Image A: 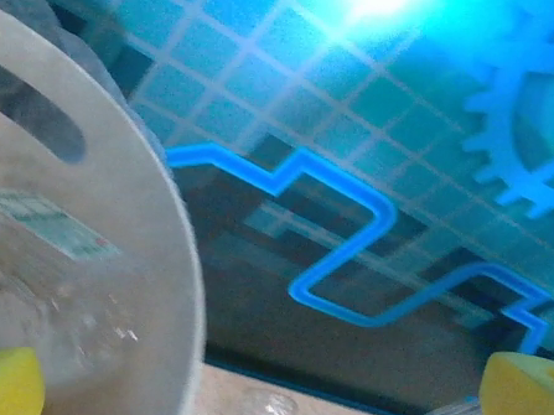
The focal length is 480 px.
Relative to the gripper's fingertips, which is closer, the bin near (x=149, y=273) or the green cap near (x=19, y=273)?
bin
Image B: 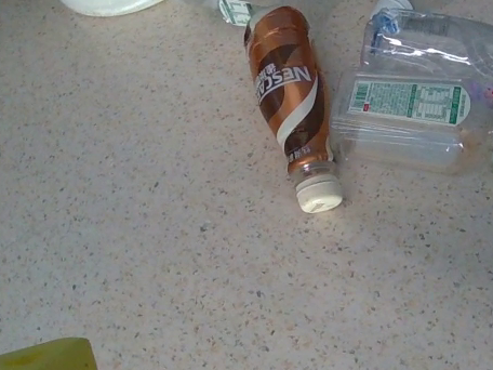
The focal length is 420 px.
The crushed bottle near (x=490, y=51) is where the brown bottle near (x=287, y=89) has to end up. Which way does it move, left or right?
right
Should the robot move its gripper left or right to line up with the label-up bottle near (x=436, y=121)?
right
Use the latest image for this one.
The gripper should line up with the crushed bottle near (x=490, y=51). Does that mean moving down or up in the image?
up
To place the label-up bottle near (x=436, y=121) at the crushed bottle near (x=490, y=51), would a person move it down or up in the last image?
up
